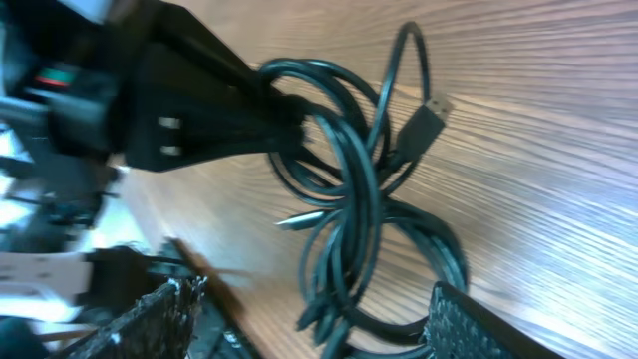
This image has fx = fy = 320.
| width of the plug located at (424, 126) in scene | 1.5 centimeters |
| the plug located at (424, 126) distance from lens | 15.5 centimeters |
